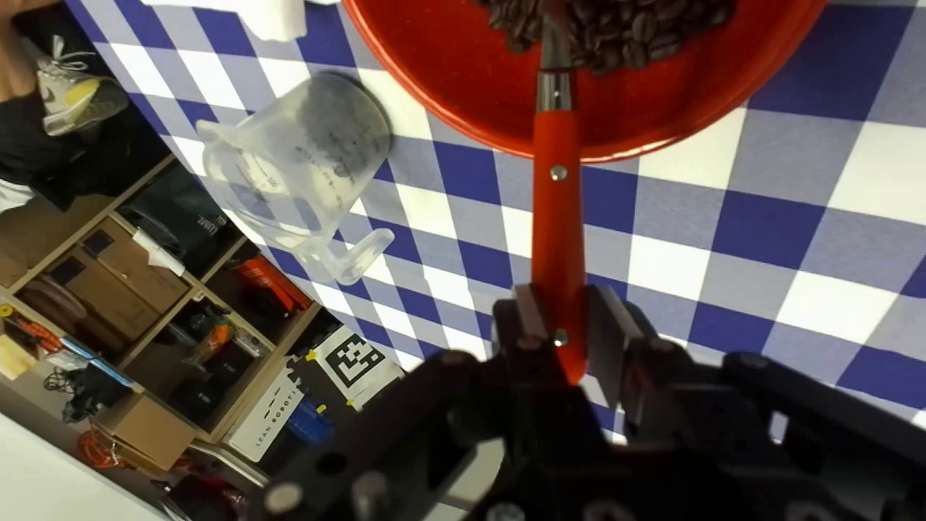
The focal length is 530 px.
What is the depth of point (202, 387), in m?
2.118
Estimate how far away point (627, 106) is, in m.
0.202
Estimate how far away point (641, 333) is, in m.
0.136
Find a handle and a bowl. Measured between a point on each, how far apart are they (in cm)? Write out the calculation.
Handle: at (558, 250), depth ~ 16.0 cm
Bowl: at (647, 106), depth ~ 19.4 cm
Difference in the image plane ~ 6.6 cm
Depth difference = 19.4 - 16.0 = 3.4 cm
Straight-line distance = sqrt(difference in the image plane**2 + depth difference**2) = sqrt(6.6**2 + 3.4**2) = 7.4 cm
